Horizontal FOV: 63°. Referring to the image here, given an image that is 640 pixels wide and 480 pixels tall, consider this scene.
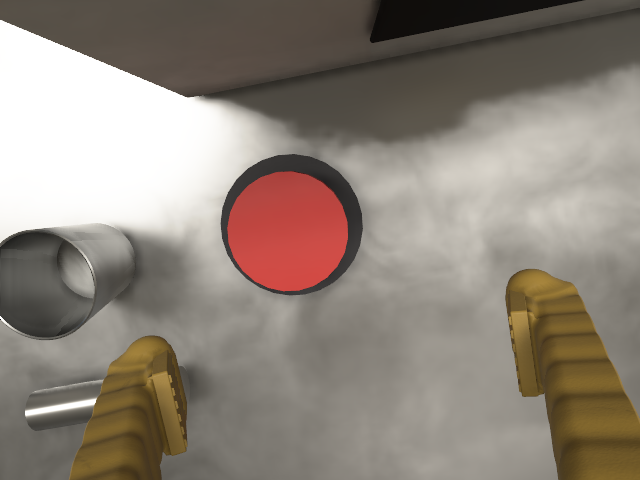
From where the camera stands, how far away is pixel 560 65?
31.8cm

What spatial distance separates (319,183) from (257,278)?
0.066 meters

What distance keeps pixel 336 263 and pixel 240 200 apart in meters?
0.066

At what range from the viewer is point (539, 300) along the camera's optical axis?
0.642 feet

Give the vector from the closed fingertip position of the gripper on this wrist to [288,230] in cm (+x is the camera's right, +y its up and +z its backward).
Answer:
(-2.8, 5.2, -7.3)

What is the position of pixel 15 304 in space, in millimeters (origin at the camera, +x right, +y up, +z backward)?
(-170, -36, -292)

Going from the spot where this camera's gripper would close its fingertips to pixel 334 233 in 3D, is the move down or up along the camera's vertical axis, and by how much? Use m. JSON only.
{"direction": "up", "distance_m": 0.050}

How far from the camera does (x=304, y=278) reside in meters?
0.306

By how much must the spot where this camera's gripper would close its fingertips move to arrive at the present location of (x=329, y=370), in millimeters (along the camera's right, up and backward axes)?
(-3, -41, -123)

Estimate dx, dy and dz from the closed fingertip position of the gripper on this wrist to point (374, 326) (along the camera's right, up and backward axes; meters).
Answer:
(0.026, -0.011, -0.118)

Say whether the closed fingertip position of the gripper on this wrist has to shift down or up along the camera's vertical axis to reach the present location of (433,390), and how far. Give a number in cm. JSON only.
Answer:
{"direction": "down", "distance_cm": 5.5}

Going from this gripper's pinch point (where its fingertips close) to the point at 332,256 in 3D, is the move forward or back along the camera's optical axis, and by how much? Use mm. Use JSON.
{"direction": "forward", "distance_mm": 75}

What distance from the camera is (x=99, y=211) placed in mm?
340

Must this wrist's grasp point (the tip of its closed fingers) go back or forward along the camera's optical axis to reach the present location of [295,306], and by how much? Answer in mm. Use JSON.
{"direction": "forward", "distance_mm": 117}

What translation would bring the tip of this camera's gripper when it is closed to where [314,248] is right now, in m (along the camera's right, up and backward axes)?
(-0.013, 0.042, -0.074)

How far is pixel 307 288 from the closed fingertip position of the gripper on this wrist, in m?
0.109

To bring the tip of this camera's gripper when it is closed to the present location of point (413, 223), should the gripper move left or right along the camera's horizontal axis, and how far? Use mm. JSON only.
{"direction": "right", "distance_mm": 50}

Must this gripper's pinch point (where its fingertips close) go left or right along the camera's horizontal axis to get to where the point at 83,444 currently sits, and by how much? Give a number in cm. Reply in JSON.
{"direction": "left", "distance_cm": 7.7}

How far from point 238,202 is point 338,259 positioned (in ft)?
0.218

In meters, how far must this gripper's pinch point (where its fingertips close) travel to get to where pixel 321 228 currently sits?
0.090
